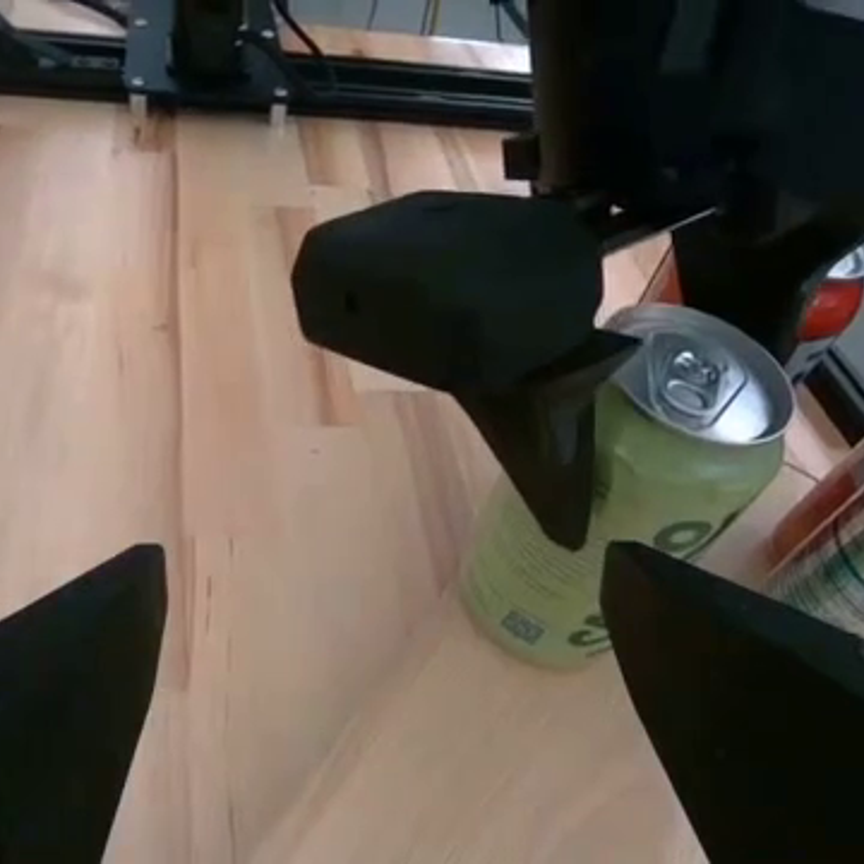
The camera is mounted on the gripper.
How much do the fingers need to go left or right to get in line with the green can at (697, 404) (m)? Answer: 0.089 metres right.
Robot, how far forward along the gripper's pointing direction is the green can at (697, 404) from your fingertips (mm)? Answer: About 100 millimetres.
